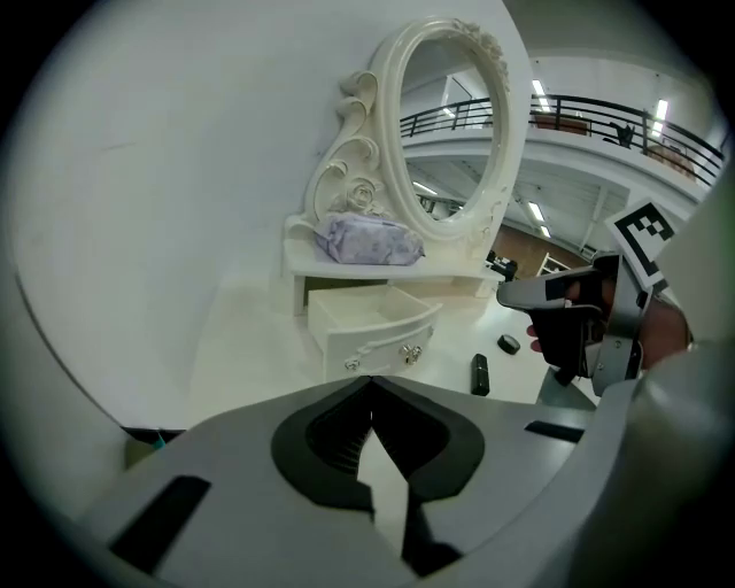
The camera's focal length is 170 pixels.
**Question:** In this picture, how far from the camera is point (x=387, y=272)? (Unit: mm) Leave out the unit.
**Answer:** 258

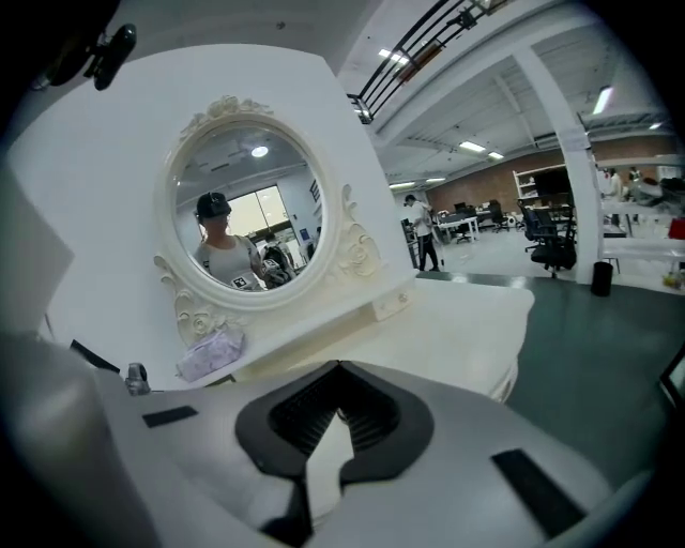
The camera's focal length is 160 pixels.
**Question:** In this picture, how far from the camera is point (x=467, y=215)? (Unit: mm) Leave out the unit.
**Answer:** 3955

